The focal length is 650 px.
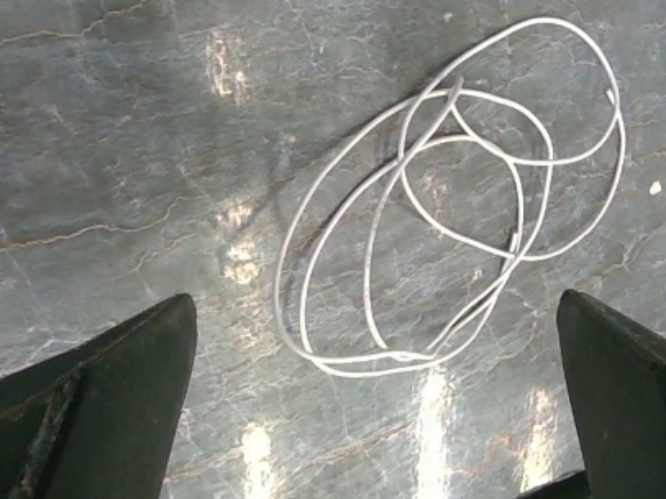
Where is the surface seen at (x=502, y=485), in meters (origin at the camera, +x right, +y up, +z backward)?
(0.080, -0.110, -0.298)

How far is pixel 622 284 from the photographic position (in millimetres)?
285

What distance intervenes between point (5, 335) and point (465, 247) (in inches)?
5.93

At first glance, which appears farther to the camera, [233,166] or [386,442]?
[386,442]

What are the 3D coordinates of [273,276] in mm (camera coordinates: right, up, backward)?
(-19, -8, -207)

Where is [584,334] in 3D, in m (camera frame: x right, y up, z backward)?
(0.051, -0.017, -0.127)

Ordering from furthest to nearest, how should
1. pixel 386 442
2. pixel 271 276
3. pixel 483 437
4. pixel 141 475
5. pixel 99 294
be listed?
pixel 483 437 > pixel 386 442 > pixel 271 276 > pixel 99 294 > pixel 141 475

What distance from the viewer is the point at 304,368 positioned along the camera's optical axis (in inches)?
8.86

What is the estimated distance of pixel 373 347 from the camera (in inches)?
9.25

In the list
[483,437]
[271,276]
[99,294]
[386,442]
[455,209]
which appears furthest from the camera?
[483,437]

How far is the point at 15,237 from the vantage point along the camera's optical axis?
0.171 m

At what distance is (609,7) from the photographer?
22.6 centimetres

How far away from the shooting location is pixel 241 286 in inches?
8.02

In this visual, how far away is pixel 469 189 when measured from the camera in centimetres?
22.8

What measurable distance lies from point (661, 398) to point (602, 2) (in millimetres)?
181

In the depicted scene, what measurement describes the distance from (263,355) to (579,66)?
0.507ft

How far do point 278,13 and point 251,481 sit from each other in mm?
158

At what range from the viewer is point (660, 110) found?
0.841ft

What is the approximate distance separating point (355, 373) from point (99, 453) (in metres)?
0.123

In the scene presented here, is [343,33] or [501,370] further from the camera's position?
[501,370]

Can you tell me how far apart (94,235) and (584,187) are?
183mm

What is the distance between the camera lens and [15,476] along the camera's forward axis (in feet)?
0.266
